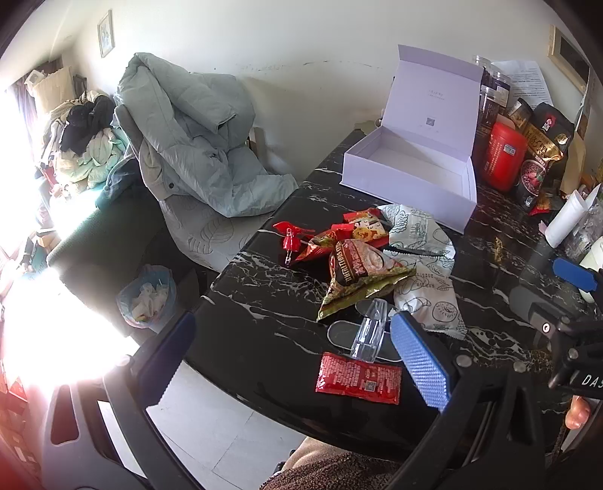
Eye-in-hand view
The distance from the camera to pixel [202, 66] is 78 centimeters.
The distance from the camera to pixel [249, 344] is 20 centimeters.
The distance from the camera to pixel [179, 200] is 68 centimeters.
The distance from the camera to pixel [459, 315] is 17 centimeters.
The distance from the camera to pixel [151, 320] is 73 centimeters.
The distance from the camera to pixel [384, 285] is 19 centimeters.
